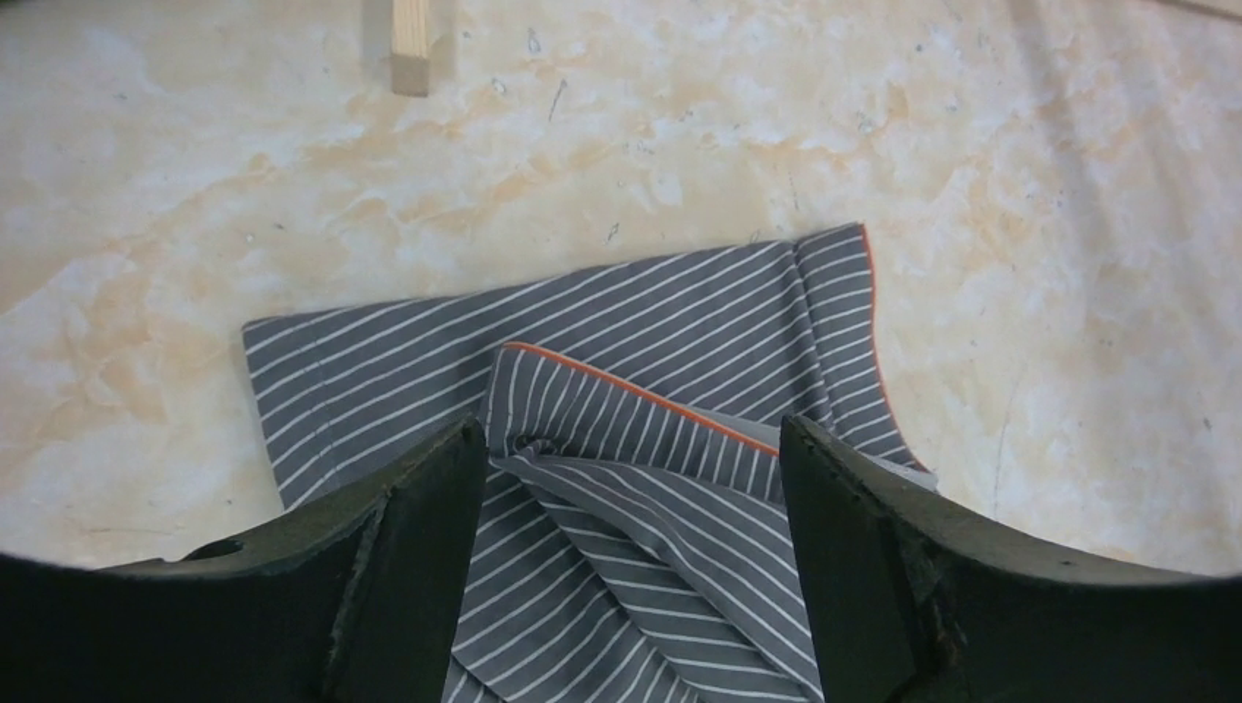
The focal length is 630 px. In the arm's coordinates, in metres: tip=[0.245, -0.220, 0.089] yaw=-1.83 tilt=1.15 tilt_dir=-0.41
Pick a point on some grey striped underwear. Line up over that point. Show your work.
Grey striped underwear: at (631, 604)
Going straight down, the gripper lands at: (580, 454)
Offset right in the image ~ 0.017 m
Offset up in the image ~ -0.044 m
Image right, in the arm's axes = (cos(yaw), sin(yaw)) = (cos(-1.83), sin(-1.83)) = (-0.256, -0.967)
Image up, in the arm's axes = (-sin(yaw), cos(yaw)) = (0.967, -0.256)
Move = offset right * image right + offset up * image up = 0.017 * (-0.256, -0.967) + (-0.044) * (0.967, -0.256) = (-0.047, -0.005) m
Target = tip + move = (0.245, -0.220) + (-0.047, -0.005) = (0.198, -0.225) m
Distance to move = sqrt((-0.047)**2 + (-0.005)**2) = 0.047 m
Lined up before the move (within 0.02 m)? 0.047 >= 0.02, so no
